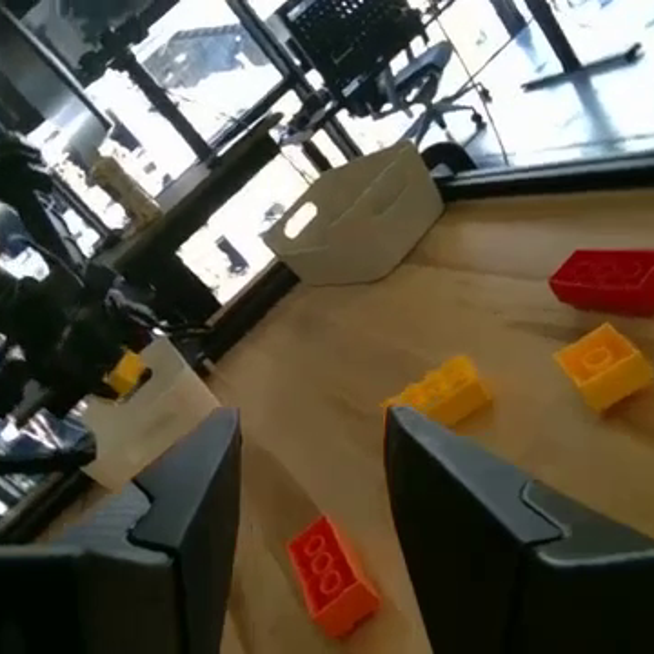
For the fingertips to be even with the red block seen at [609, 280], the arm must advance 23 centimetres.
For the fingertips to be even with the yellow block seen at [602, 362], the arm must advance 18 centimetres.
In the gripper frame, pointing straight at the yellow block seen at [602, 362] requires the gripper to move down.
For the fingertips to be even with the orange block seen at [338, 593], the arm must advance 14 centimetres.
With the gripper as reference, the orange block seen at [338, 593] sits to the right.
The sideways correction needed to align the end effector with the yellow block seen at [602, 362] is 16 centimetres right.
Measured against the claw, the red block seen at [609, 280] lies right.
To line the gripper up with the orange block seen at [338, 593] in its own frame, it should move 3 centimetres right and 18 centimetres down.
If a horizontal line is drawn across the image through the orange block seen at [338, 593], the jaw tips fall above it.
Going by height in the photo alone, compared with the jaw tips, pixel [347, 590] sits lower.
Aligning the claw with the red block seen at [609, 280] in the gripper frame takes 19 centimetres right and 4 centimetres down.
